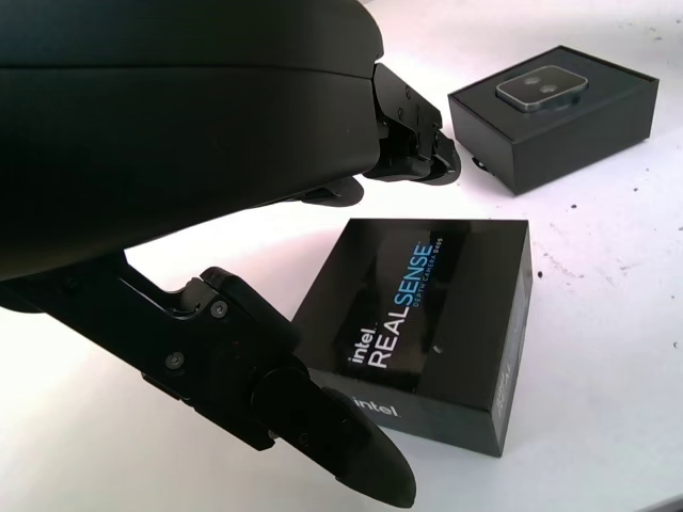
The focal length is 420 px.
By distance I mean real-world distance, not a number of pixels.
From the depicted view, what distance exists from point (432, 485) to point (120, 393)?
0.180 meters

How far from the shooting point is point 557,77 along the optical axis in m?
0.241

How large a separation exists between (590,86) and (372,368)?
20.1 cm

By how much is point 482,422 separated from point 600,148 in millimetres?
181

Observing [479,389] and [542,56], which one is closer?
[479,389]

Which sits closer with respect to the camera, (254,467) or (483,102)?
(254,467)

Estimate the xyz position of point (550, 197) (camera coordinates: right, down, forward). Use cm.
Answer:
(11.6, -3.1, 23.2)

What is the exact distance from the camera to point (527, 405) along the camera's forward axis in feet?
0.522

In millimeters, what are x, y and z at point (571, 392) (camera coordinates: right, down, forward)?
(87, 53, 157)

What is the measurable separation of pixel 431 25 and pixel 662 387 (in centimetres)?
42.6

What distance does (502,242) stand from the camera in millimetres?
169

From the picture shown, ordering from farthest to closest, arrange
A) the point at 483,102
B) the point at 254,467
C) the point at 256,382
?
the point at 483,102, the point at 254,467, the point at 256,382

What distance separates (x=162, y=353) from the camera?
0.238 ft

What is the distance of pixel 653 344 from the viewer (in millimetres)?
160

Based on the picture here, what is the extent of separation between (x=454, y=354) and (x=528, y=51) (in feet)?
1.019

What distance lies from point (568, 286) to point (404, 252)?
3.04 inches

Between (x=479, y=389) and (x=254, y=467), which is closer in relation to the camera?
(x=479, y=389)

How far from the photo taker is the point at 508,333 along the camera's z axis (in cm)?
14.4

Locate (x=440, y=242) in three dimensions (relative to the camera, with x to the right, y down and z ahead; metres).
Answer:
(0.043, -0.004, 0.181)

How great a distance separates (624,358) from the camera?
0.522 ft

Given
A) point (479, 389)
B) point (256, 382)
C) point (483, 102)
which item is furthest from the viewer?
point (483, 102)

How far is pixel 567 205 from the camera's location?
0.224m

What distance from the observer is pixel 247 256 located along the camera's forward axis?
0.926 ft
